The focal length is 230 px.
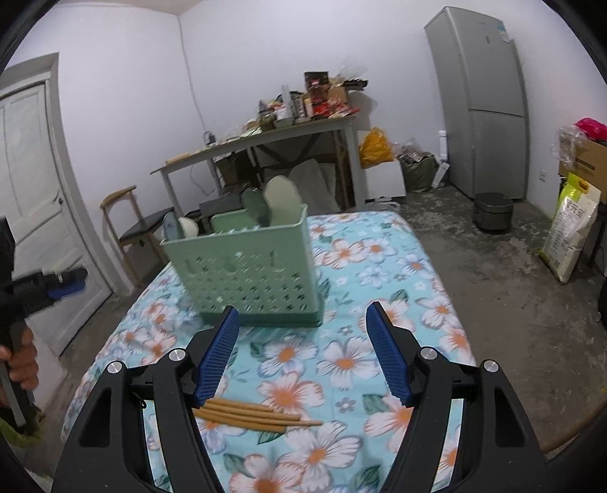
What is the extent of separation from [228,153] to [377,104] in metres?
1.42

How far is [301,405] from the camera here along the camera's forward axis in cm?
19.4

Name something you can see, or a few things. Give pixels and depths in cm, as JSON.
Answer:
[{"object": "tabletop", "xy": [379, 242], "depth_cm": 38.5}, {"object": "green perforated basket", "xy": [247, 273], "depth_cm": 25.7}]

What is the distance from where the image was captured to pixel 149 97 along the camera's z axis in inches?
57.82

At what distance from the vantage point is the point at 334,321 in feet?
0.91

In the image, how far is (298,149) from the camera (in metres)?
1.88

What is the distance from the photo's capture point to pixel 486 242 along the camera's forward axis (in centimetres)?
105.3

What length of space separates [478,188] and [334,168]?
117.6 centimetres

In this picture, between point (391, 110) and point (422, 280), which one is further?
point (391, 110)

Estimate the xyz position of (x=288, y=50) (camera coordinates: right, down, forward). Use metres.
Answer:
(-0.111, -1.924, 1.621)

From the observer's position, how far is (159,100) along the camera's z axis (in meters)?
1.59

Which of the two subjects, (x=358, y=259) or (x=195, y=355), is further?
(x=358, y=259)

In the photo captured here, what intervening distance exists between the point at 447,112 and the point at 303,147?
1374 millimetres

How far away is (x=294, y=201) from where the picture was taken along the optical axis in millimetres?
234

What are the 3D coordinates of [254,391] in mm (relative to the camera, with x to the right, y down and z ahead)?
(-49, 150, 213)

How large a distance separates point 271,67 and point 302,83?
373 mm

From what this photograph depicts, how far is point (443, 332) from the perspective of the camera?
0.22 metres
